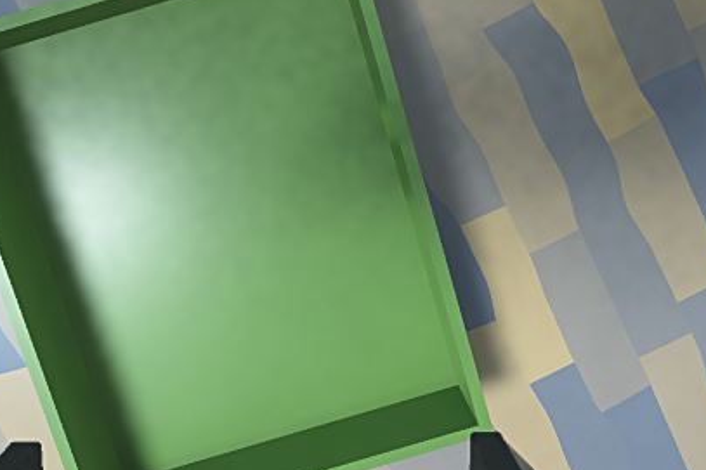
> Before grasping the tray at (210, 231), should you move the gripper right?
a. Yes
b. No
b
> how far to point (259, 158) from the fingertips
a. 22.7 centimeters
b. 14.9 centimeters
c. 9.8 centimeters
b
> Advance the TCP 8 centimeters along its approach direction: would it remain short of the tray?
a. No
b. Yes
b
